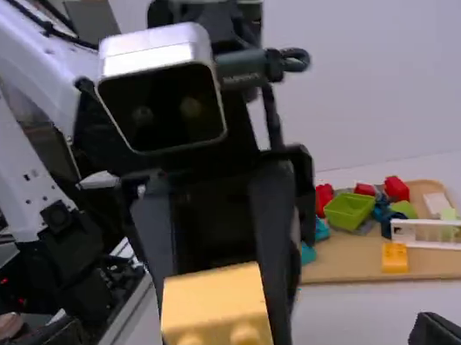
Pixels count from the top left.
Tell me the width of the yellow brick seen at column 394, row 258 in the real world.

3.3 centimetres

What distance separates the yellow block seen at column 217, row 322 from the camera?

9.7 centimetres

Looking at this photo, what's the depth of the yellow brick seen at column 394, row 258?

46.1 centimetres

